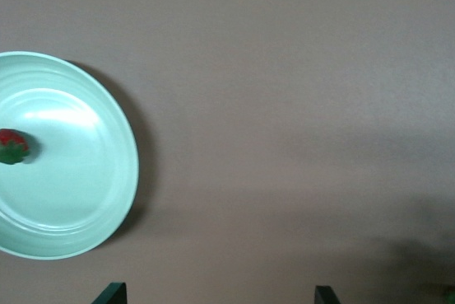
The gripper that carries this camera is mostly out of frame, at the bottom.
**Question:** For a student exercise: find the displacement, in the gripper frame, from the fingertips to the pale mint-green plate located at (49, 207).
(A) left 19.0 cm; down 2.1 cm; forward 16.9 cm
(B) left 19.0 cm; up 2.1 cm; forward 16.9 cm
(C) right 19.0 cm; down 2.1 cm; forward 16.9 cm
(D) right 19.0 cm; up 2.1 cm; forward 16.9 cm
**Answer:** B

**Question:** Estimate the vertical offset, in the gripper frame, from the end-effector axis to the red strawberry located at (6, 146).
(A) down 8.4 cm
(B) up 8.4 cm
**Answer:** B

**Question:** What is the depth gap between the gripper fingertips and the red strawberry located at (6, 146), along the approach direction only?
(A) 13.6 cm
(B) 6.5 cm
**Answer:** A

**Question:** How far left or right of the fingertips is the red strawberry located at (6, 146)?
(A) left 20.7 cm
(B) right 20.7 cm
**Answer:** A

